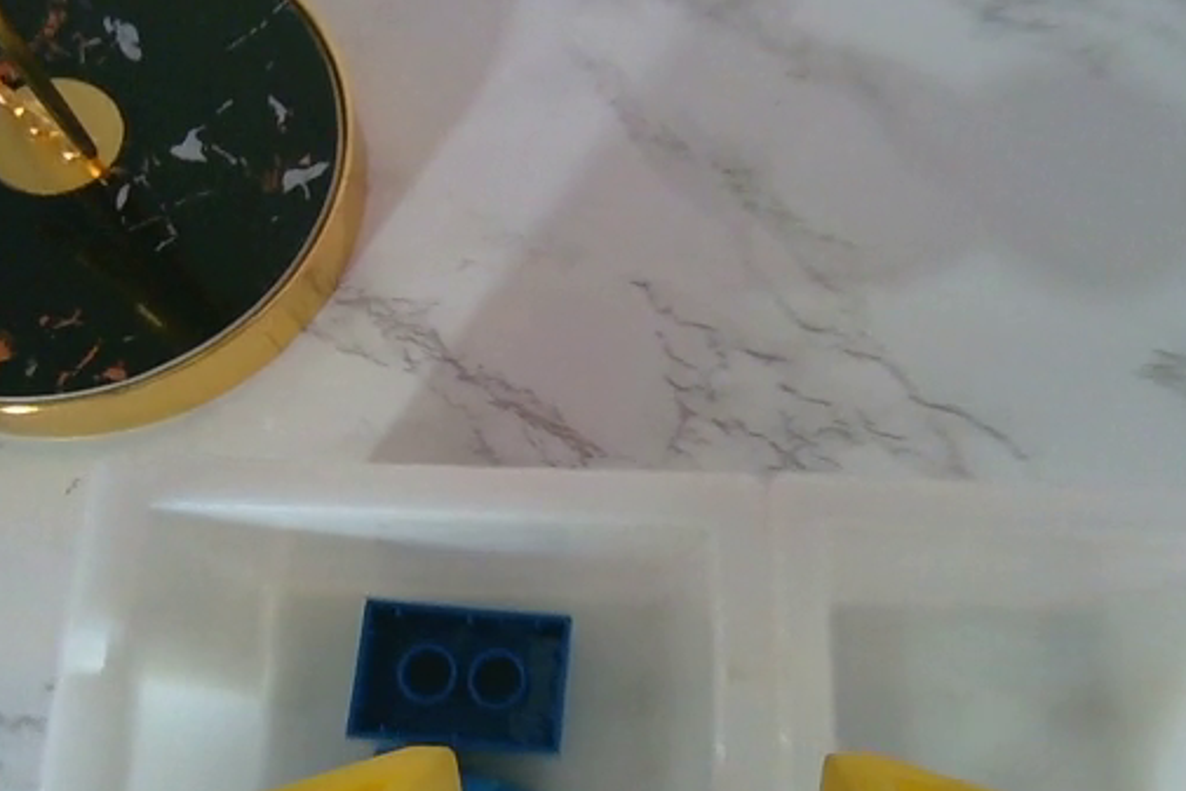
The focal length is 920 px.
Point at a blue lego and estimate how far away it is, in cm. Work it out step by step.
Pixel: (466, 679)
Edge pixels: (357, 669), (565, 687)
Apparent size = sqrt((565 - 357)**2 + (687 - 669)**2) = 209 px
Physical size ~ 4.5 cm
Depth = focal length * physical size / apparent size = 920 * 4.5 / 209 = 19.8 cm
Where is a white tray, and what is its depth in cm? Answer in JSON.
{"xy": [1149, 667], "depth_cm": 24.3}
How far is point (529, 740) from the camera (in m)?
0.200
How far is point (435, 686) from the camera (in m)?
0.202
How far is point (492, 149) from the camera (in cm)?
27.4
